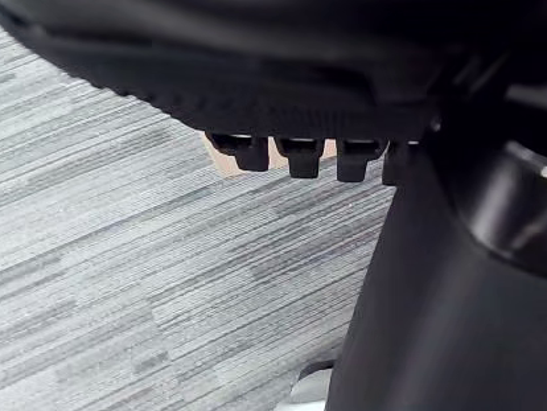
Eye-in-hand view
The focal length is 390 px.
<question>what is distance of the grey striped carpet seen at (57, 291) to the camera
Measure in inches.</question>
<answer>25.6 inches</answer>
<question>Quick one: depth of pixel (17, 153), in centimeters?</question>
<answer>74.2 centimeters</answer>
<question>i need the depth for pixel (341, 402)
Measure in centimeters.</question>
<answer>6.3 centimeters</answer>
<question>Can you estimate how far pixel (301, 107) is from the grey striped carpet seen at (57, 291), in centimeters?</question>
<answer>69.0 centimeters</answer>
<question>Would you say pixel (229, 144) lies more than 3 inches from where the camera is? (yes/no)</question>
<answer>yes</answer>
